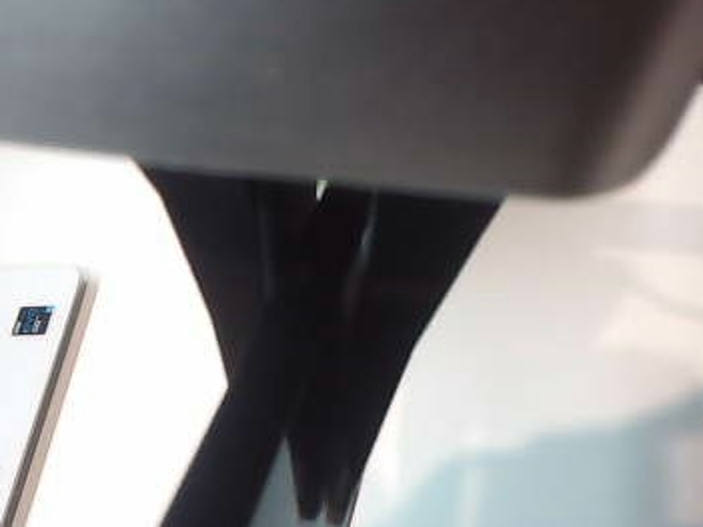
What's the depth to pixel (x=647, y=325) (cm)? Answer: Approx. 31.9 centimetres
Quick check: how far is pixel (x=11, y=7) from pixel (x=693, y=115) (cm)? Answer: Approx. 34.6 centimetres
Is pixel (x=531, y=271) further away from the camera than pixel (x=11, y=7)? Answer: Yes
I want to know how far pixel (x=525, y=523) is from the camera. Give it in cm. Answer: Approx. 29.7 centimetres
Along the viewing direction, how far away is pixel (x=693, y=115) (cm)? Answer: Approx. 35.8 centimetres
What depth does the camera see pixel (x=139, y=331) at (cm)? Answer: Approx. 38.2 centimetres
